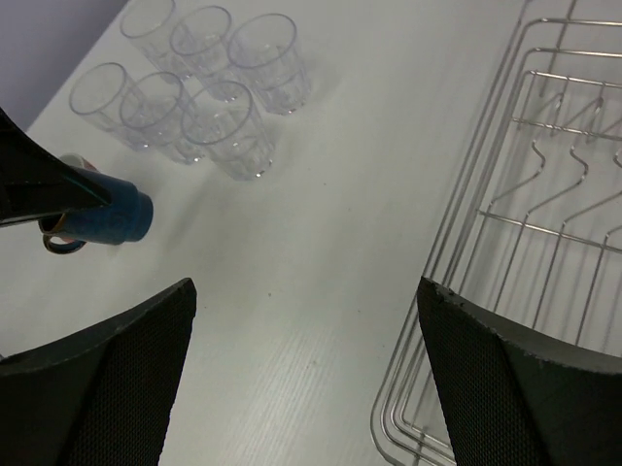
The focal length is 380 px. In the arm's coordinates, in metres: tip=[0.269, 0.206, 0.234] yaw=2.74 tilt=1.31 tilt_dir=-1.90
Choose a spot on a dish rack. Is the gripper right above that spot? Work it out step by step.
Dish rack: at (528, 245)
Going straight down, the gripper lands at: (372, 357)
Error right in the picture ≈ 0.150 m
Error up in the picture ≈ 0.091 m
Picture right, in the arm's axes = (cos(yaw), sin(yaw)) = (cos(2.74), sin(2.74)) = (-0.920, 0.391)
Picture up, in the arm's axes = (-sin(yaw), cos(yaw)) = (-0.391, -0.920)
Move = error right × picture right + error up × picture up = 0.150 × (-0.920, 0.391) + 0.091 × (-0.391, -0.920) = (-0.174, -0.025) m
New position = tip + move = (0.269, 0.206) + (-0.174, -0.025) = (0.095, 0.181) m
Length of the move = √((-0.174)² + (-0.025)²) = 0.176 m
Lined up (within 0.02 m)? 0.176 ≥ 0.02, so no
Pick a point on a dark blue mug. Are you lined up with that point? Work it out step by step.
Dark blue mug: at (120, 222)
Going straight down, the gripper lands at: (372, 357)
Error right in the picture ≈ -0.207 m
Error up in the picture ≈ 0.112 m
Picture right, in the arm's axes = (cos(yaw), sin(yaw)) = (cos(2.74), sin(2.74)) = (-0.920, 0.391)
Picture up, in the arm's axes = (-sin(yaw), cos(yaw)) = (-0.391, -0.920)
Move = error right × picture right + error up × picture up = -0.207 × (-0.920, 0.391) + 0.112 × (-0.391, -0.920) = (0.147, -0.184) m
New position = tip + move = (0.269, 0.206) + (0.147, -0.184) = (0.416, 0.022) m
Length of the move = √(0.147² + (-0.184)²) = 0.236 m
Lined up (within 0.02 m)? 0.236 ≥ 0.02, so no
